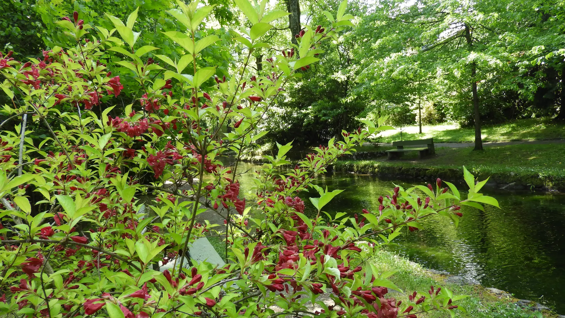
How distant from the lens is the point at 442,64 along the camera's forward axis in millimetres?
9945

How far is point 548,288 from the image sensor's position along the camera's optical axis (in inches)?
156

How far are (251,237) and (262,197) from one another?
0.35 m

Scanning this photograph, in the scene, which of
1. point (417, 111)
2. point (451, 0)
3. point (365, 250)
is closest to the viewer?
point (365, 250)

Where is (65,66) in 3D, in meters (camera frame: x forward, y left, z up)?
(1.58, 1.15, 0.49)

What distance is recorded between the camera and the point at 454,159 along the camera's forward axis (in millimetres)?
11500

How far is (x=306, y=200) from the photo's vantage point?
9461mm

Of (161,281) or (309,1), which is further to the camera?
(309,1)

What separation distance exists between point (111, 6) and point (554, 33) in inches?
433

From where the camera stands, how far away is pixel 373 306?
996 mm

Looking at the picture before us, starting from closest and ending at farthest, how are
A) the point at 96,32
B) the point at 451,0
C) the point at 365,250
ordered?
the point at 96,32 → the point at 365,250 → the point at 451,0

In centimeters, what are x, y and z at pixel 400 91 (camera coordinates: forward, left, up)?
(1423, -562, 322)

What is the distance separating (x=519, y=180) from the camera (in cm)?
845

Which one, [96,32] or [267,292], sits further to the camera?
[96,32]

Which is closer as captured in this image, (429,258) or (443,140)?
(429,258)

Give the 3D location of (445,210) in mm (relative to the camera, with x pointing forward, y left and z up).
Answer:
(1101, -602, -192)

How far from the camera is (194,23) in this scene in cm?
79

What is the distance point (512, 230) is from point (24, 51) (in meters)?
8.81

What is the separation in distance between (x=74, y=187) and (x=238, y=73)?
0.93m

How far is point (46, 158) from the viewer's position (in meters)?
1.63

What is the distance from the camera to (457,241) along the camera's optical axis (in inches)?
223

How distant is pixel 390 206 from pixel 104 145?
46.5 inches

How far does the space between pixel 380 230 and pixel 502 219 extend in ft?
22.9
